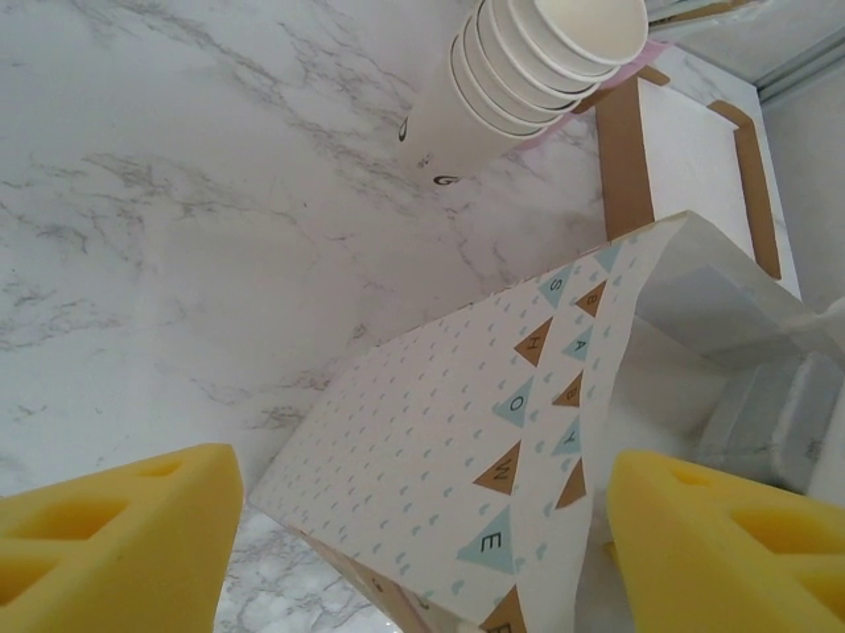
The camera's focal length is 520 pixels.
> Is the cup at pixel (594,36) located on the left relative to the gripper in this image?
Nope
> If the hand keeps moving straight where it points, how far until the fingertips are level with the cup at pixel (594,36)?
245mm
